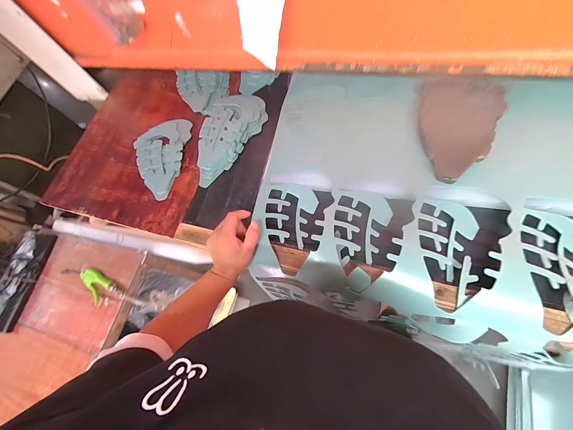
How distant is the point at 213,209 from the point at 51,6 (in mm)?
586

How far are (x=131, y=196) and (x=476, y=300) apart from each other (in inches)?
26.25

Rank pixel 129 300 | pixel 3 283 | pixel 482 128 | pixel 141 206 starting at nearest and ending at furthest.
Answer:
pixel 482 128, pixel 141 206, pixel 129 300, pixel 3 283

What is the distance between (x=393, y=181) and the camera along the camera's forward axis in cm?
46.3

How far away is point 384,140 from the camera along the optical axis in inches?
18.73

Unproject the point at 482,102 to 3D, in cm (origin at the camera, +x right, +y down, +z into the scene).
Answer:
(31.3, -18.0, 42.8)

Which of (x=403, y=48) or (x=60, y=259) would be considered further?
(x=60, y=259)

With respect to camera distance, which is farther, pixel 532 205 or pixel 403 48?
pixel 403 48

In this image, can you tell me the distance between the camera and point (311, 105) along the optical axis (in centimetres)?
53.5

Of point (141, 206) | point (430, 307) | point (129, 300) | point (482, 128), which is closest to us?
point (430, 307)

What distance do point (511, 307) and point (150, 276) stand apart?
1.376 meters

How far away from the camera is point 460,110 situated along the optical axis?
0.438 meters

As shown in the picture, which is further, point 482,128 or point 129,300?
point 129,300

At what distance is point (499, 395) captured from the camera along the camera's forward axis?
97.1cm

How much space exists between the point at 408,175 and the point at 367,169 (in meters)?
0.070

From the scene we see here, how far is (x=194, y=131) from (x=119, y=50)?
26.1 cm

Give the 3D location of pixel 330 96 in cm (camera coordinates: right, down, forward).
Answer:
(8.7, -23.4, 53.2)

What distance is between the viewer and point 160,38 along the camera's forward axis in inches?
22.39

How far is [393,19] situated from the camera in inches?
16.38

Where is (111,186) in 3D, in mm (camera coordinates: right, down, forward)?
(-411, -67, 631)

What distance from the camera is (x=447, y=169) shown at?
41.8 centimetres

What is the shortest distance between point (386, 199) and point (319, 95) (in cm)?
25.1

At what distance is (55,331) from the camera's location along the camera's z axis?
0.783m
